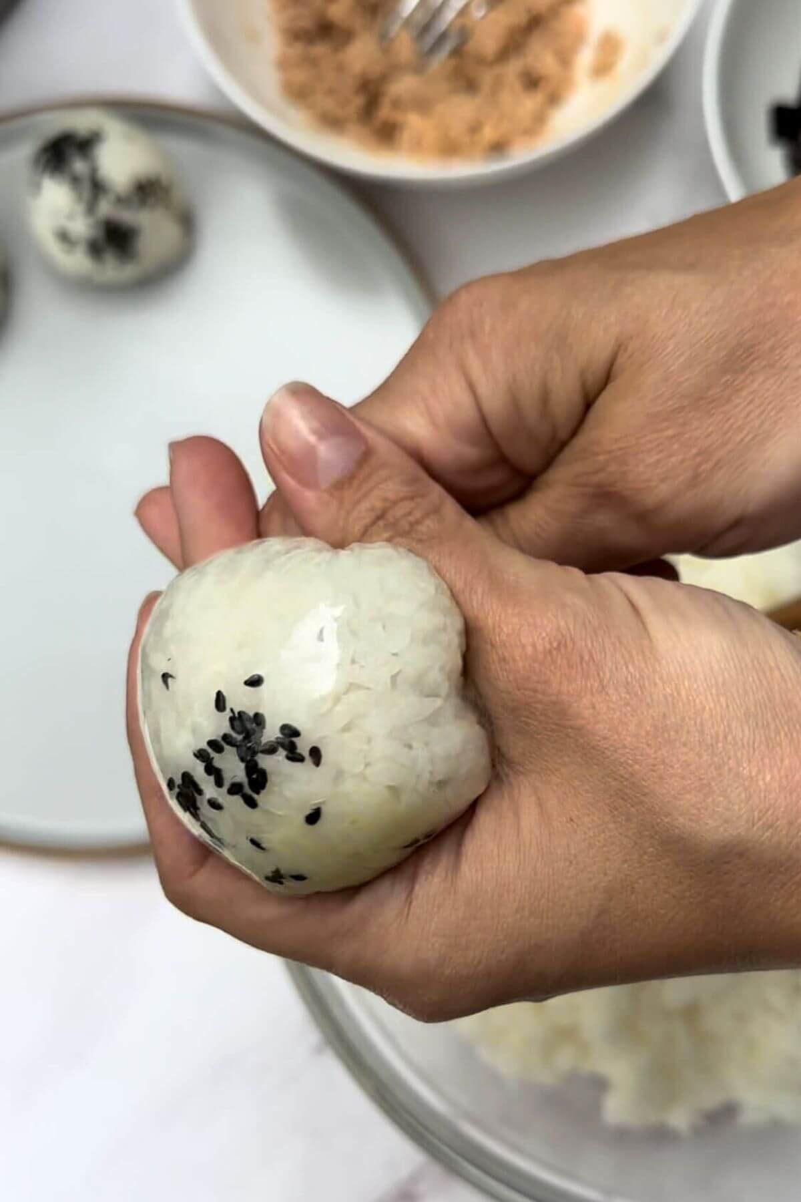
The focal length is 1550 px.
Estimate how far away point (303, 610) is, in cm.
26.1
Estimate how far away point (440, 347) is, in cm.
30.3
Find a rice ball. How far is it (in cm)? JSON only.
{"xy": [310, 709], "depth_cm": 25.9}
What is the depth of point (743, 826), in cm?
25.4
